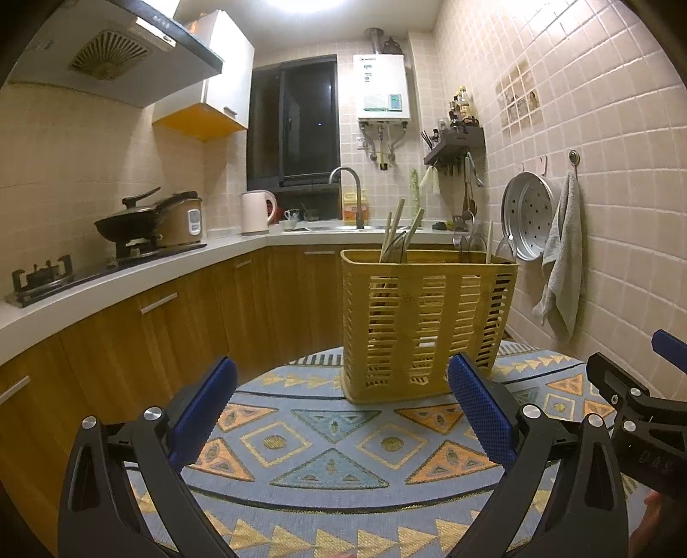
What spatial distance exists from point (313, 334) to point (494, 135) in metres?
1.280

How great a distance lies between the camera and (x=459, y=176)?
1.218 meters

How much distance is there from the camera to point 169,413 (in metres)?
0.064

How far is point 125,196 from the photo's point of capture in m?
0.861

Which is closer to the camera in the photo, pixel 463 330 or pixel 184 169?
pixel 463 330

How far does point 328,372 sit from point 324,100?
1.931 m

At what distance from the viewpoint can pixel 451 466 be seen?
0.167 m

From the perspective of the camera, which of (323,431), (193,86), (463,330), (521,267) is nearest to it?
(323,431)

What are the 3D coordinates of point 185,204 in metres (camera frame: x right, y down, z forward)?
(-0.737, -0.374, 1.030)

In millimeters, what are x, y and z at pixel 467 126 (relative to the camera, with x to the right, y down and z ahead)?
(548, -702, 927)

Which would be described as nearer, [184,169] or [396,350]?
[396,350]

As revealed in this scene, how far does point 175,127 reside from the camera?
107.2 cm

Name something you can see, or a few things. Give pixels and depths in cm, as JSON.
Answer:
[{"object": "counter", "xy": [142, 275], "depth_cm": 47.9}, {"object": "yellow slotted caddy", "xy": [425, 326], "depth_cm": 23.6}, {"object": "round tabletop", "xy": [326, 468], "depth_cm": 17.3}, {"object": "wok", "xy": [129, 223], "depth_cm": 65.1}]

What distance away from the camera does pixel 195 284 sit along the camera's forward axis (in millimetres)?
711

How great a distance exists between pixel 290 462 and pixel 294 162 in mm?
1890

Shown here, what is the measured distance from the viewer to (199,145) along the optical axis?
4.519 feet

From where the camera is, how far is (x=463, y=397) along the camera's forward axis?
9.4 centimetres

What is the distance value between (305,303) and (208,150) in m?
1.240
